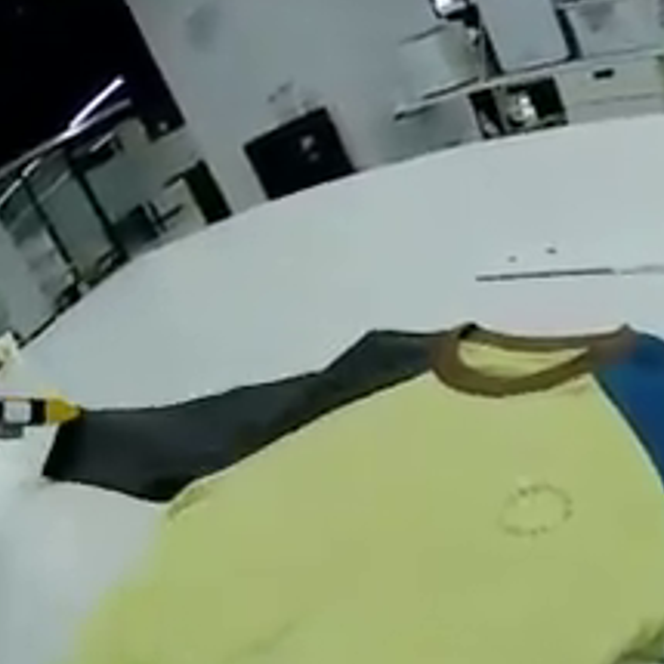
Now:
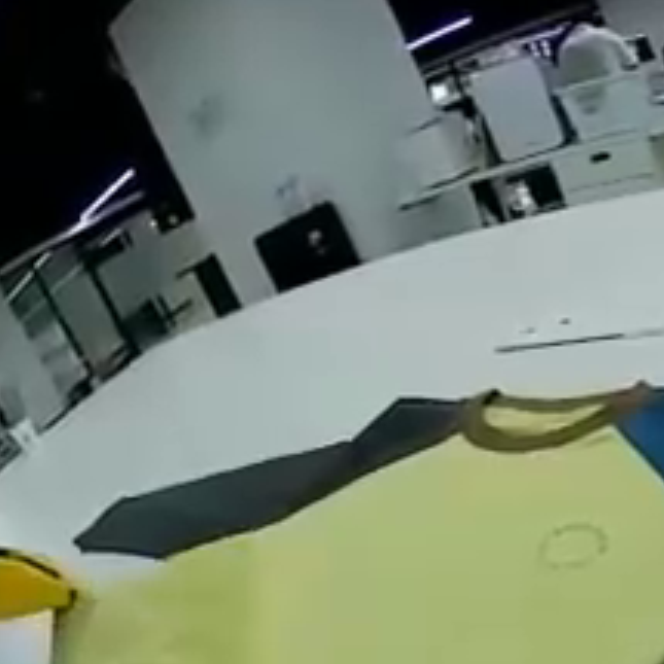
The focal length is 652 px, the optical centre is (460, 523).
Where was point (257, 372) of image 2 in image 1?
[236, 288]
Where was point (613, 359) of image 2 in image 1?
[598, 297]
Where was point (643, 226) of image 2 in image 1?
[643, 152]
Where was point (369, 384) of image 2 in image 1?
[345, 312]
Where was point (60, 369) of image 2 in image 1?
[47, 275]
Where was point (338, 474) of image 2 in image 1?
[307, 407]
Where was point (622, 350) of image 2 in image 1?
[608, 287]
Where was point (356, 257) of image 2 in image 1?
[349, 165]
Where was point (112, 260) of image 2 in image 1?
[102, 167]
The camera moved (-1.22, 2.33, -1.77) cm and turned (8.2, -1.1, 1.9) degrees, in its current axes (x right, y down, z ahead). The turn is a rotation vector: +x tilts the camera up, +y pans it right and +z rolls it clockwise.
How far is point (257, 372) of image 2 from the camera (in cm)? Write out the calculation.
In image 1: (236, 288)
Lens distortion: too large to triangulate
Estimated depth ≈ 88.0 cm
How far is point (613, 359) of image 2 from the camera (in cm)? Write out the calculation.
In image 1: (598, 297)
Lens distortion: too large to triangulate
Estimated depth ≈ 46.6 cm
